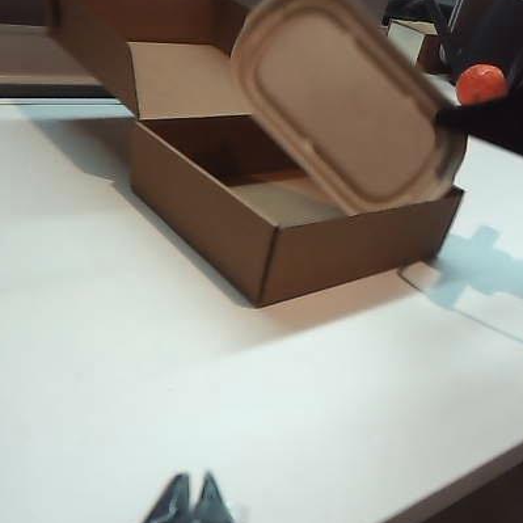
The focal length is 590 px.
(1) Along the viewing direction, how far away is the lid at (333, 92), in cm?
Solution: 47.3 centimetres
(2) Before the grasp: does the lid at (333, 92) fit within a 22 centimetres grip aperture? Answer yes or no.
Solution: yes
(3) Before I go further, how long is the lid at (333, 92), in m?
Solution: 0.202 metres
